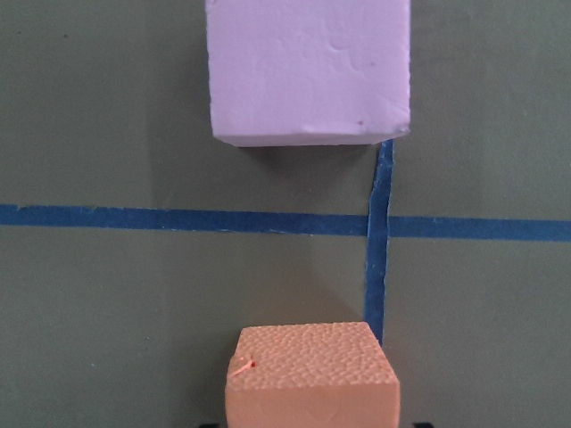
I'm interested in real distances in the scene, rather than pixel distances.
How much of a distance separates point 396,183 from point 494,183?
0.045 meters

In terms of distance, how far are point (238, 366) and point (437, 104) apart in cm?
13.9

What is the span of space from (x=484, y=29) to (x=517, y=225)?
0.291 feet

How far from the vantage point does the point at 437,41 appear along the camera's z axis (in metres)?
0.183

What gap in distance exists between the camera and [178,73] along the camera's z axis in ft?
0.604

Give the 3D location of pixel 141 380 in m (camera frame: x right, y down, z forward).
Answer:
(-0.069, 0.079, 0.199)

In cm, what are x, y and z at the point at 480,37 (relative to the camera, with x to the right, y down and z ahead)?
(8.6, -7.9, 18.2)

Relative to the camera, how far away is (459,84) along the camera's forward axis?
0.184m

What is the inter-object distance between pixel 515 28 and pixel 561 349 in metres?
0.150

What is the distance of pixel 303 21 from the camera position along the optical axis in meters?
0.125

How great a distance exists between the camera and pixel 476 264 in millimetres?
193

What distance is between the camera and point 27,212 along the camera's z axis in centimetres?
19.1

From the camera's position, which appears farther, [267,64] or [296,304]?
[296,304]

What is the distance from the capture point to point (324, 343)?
0.170 meters

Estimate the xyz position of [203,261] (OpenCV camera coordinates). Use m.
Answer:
(-0.038, 0.021, 0.193)

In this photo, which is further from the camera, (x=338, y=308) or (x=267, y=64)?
(x=338, y=308)

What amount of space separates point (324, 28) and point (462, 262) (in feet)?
0.410

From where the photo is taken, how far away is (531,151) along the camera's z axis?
187 millimetres

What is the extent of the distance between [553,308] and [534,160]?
71 mm

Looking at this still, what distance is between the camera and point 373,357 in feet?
0.509

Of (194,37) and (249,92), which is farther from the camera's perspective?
(194,37)
